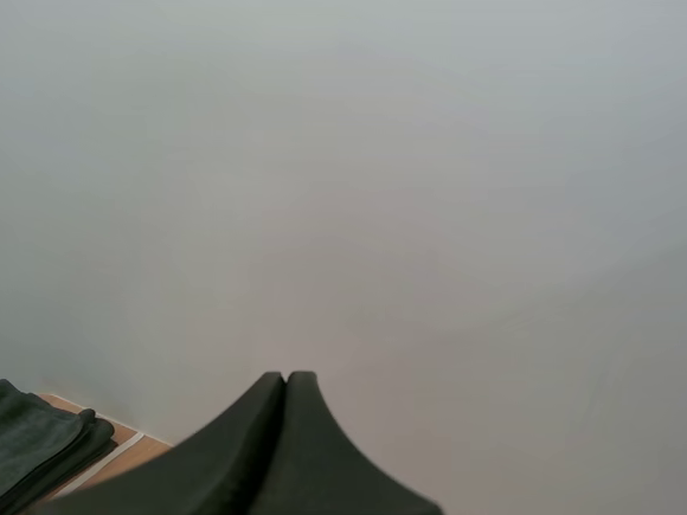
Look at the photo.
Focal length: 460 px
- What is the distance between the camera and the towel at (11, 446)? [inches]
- 21.2 inches
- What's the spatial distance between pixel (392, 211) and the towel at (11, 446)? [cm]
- 53.0 centimeters
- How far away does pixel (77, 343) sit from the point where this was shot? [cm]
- 64.0 centimeters
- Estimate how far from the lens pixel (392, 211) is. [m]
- 0.436 meters
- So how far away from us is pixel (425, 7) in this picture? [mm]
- 389 millimeters
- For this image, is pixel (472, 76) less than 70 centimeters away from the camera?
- yes
